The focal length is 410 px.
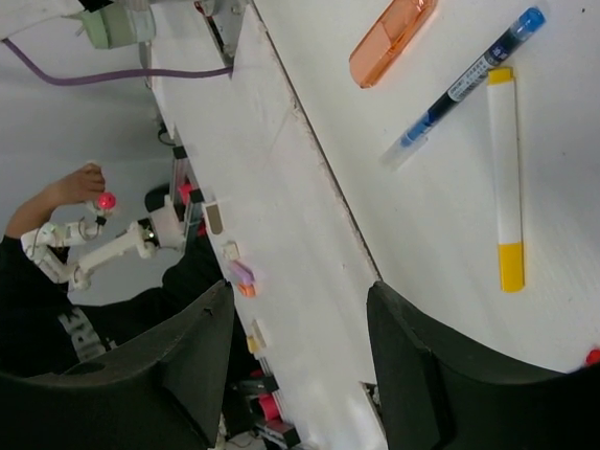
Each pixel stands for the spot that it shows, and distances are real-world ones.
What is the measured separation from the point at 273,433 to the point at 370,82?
0.763 metres

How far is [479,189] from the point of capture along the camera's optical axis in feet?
0.789

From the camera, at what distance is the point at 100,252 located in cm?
101.5

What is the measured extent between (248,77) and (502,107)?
13.53 inches

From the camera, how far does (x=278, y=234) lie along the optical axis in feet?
1.806

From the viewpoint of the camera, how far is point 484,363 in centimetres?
7.5

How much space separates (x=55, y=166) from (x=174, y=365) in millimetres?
1584

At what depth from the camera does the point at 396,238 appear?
0.326 metres

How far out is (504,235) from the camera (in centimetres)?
22.4

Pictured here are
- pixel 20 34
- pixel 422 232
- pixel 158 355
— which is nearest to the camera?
pixel 158 355

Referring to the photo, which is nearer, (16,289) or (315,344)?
(315,344)

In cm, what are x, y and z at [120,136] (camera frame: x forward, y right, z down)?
(140.7, -60.9, -30.0)

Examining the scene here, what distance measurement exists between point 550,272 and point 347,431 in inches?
16.16

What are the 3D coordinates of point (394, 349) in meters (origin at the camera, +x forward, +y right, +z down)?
(0.103, 0.024, 0.031)

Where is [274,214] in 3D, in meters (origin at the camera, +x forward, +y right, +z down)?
(0.539, -0.033, -0.014)

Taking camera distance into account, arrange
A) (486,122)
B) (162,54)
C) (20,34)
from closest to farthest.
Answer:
(486,122) < (162,54) < (20,34)

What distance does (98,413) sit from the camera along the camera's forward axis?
0.166 feet

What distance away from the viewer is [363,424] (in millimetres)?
480

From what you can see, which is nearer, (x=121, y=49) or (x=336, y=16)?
(x=336, y=16)

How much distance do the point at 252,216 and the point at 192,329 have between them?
53.1 cm

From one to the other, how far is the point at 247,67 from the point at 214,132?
21.3 cm

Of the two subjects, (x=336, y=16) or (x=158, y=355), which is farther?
(x=336, y=16)

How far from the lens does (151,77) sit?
3.300 feet
